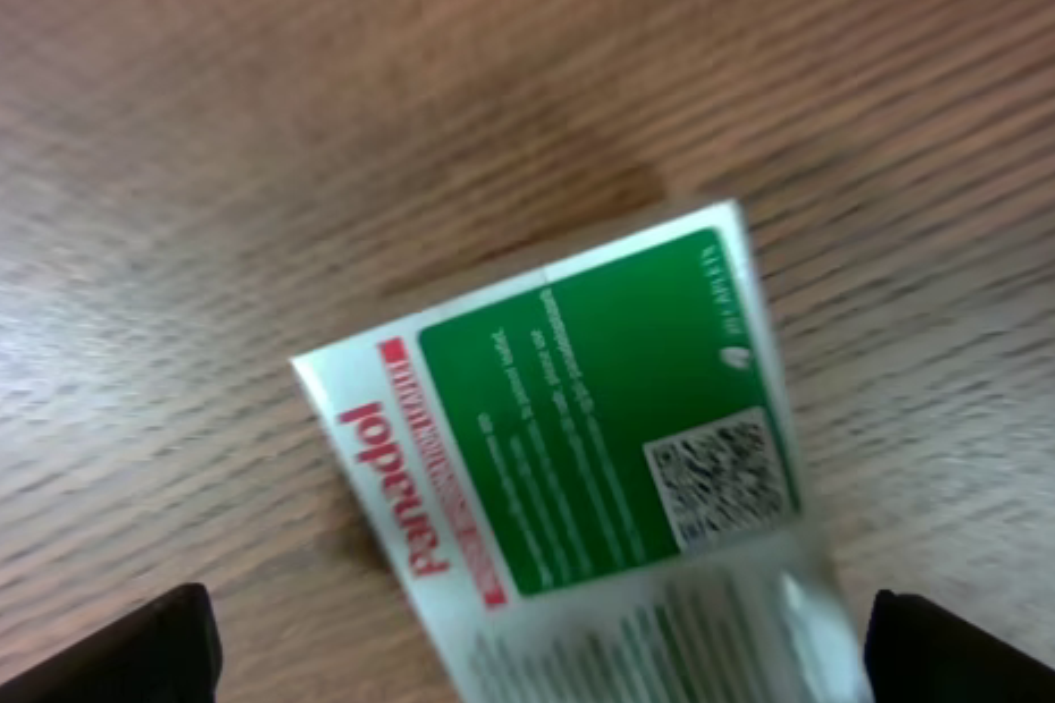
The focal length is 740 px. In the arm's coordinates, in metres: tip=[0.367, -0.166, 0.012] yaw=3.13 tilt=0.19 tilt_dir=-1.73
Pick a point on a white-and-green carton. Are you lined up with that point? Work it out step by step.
White-and-green carton: at (559, 422)
Where the gripper would land: (559, 625)
Offset right in the image ≈ 0.000 m
Offset up in the image ≈ 0.030 m
Image right, in the arm's axes = (cos(yaw), sin(yaw)) = (cos(3.13), sin(3.13)) = (-1.000, 0.012)
Image up, in the arm's axes = (-sin(yaw), cos(yaw)) = (-0.012, -1.000)
Move = offset right × image right + offset up × image up = 0.000 × (-1.000, 0.012) + 0.030 × (-0.012, -1.000) = (0.000, -0.030) m
Target = tip + move = (0.367, -0.166) + (0.000, -0.030) = (0.367, -0.196) m
Length of the move = √(0.000² + (-0.030)²) = 0.030 m
Lined up (within 0.02 m)? 0.030 ≥ 0.02, so no
